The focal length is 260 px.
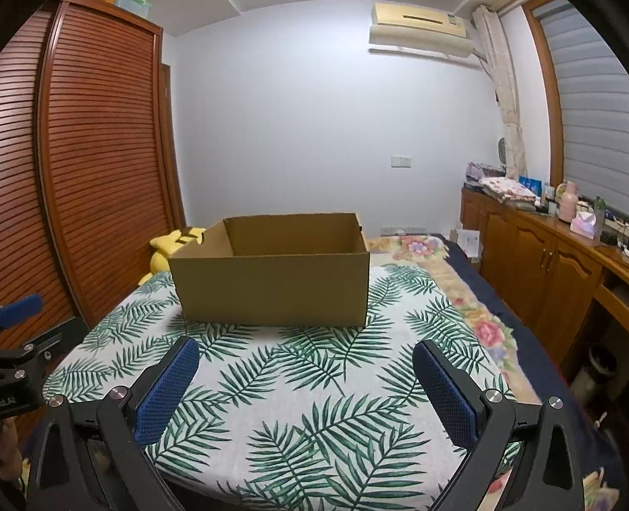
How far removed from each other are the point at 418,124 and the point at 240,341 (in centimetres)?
213.2

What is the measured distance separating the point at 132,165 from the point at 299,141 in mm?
1372

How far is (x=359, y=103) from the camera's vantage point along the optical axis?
179.5cm

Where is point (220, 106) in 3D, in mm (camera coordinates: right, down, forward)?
(-788, -1290, 1838)

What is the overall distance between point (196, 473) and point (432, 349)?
0.785 feet

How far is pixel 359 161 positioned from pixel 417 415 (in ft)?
6.610

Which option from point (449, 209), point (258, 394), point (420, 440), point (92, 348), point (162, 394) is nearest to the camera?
point (162, 394)

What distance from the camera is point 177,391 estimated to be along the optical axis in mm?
81

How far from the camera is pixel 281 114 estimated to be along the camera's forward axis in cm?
186.3

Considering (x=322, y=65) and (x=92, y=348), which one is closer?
(x=92, y=348)

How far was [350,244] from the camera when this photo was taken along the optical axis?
1.857ft

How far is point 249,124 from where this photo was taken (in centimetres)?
190.5

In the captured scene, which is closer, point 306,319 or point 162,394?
point 162,394

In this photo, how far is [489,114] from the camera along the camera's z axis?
166.8 cm

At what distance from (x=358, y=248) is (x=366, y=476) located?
36.3 cm

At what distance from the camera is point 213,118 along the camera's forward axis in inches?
74.14

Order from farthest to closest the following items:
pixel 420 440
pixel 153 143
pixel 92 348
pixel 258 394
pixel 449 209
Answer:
1. pixel 449 209
2. pixel 153 143
3. pixel 92 348
4. pixel 258 394
5. pixel 420 440

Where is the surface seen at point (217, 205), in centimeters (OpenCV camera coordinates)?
(-87.6, -45.9, 220.4)

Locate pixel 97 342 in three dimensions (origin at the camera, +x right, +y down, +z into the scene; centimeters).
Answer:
(-39.8, 15.6, 32.7)

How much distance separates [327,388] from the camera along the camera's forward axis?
27.5 cm

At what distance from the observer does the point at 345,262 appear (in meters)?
0.337

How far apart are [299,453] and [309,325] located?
0.680 ft

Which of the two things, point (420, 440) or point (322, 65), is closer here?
point (420, 440)
